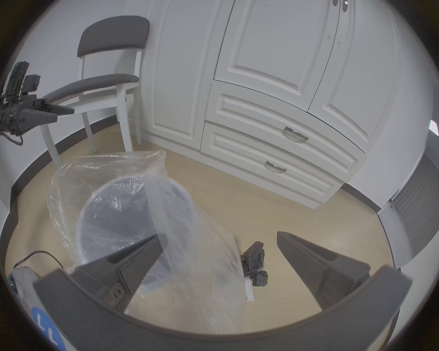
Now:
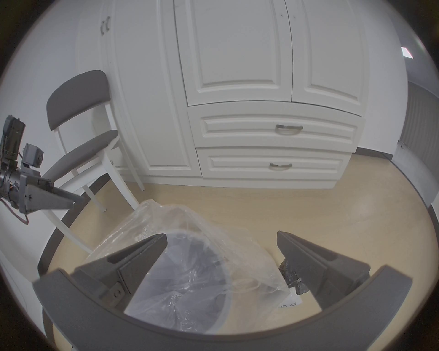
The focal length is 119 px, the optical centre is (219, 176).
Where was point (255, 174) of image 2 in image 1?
[249, 165]
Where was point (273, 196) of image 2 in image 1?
[258, 194]
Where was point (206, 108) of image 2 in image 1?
[229, 87]
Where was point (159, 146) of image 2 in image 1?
[172, 107]
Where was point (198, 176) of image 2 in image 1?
[196, 149]
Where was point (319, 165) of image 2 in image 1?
[310, 181]
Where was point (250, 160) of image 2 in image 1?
[249, 151]
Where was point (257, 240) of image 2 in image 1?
[229, 225]
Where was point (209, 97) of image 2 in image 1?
[236, 79]
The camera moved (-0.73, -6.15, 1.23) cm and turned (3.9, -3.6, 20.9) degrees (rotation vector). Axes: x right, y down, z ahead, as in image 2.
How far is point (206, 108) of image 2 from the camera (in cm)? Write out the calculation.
Same point in image 1: (229, 87)
Lens distortion: too large to triangulate
Depth ~ 41.5 cm
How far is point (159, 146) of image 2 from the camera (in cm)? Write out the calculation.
Same point in image 1: (172, 107)
Lens distortion: too large to triangulate
Depth ~ 56.4 cm
